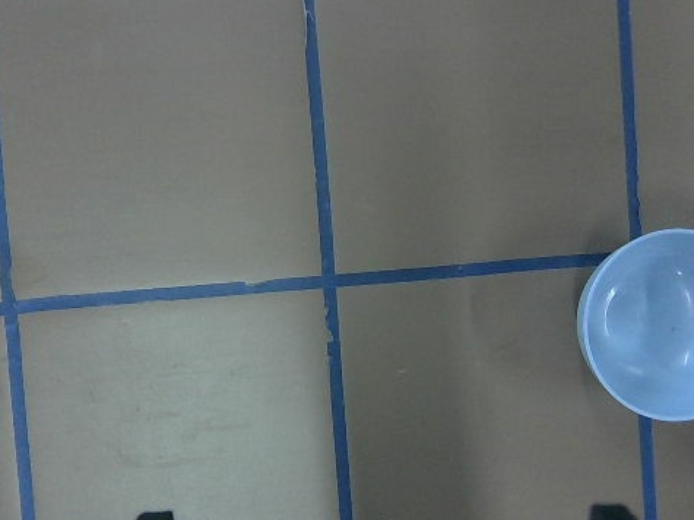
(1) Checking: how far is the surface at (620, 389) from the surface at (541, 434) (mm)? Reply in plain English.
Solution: The segment joining the surface at (620, 389) and the surface at (541, 434) has a length of 71 mm.
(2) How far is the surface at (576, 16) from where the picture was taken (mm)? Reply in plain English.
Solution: The surface at (576, 16) sits 518 mm from the camera.
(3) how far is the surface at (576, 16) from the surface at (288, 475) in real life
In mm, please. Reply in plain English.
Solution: The actual distance between the surface at (288, 475) and the surface at (576, 16) is close to 412 mm.
